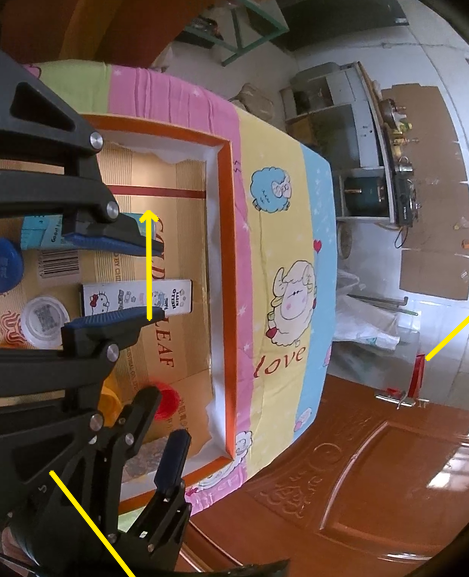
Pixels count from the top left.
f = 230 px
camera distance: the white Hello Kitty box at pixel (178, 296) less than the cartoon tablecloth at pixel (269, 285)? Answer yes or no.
yes

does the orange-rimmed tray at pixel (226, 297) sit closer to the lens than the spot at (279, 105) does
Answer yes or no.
yes

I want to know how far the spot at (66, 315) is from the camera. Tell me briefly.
Depth: 4.1 inches.

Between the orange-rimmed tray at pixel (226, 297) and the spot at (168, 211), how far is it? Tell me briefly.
Close to 2.9 inches.

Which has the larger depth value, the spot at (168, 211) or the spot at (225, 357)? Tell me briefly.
The farther one is the spot at (225, 357).

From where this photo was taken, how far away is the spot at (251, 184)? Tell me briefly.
Around 8.3 inches.

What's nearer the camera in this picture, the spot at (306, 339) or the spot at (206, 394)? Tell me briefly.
It's the spot at (206, 394).

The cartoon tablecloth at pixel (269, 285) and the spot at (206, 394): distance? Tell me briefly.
It's about 5.1 inches.

